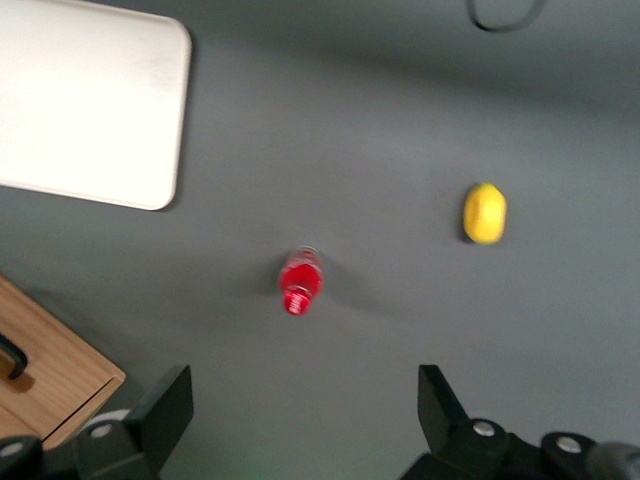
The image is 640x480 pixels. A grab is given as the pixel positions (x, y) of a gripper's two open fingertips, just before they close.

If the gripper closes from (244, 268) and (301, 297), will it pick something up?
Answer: No

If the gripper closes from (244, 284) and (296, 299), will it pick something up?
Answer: No

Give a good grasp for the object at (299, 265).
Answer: [[272, 291], [324, 290]]

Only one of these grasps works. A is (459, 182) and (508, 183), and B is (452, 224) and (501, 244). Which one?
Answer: B

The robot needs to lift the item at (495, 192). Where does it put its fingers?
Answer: [[458, 209], [507, 210]]

